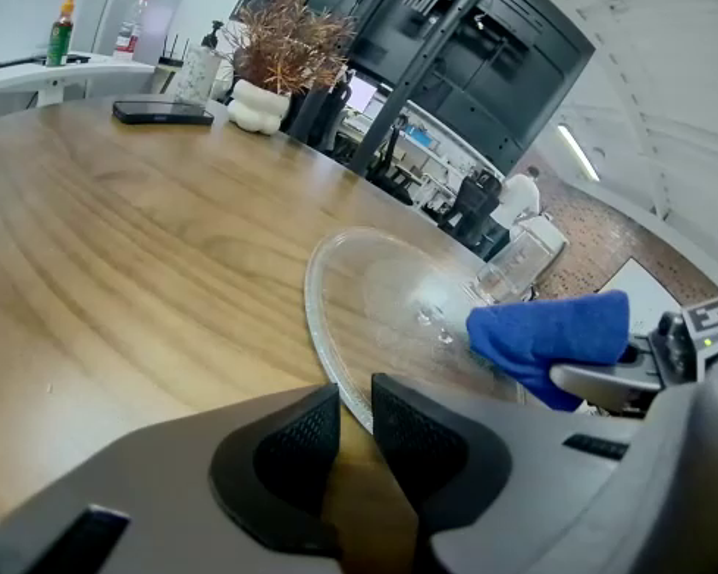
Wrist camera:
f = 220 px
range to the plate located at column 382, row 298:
0.188 m
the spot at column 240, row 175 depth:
0.211 m
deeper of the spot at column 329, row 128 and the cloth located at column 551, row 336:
the spot at column 329, row 128
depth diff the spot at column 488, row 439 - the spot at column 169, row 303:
-0.042 m
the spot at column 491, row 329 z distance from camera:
0.191 m
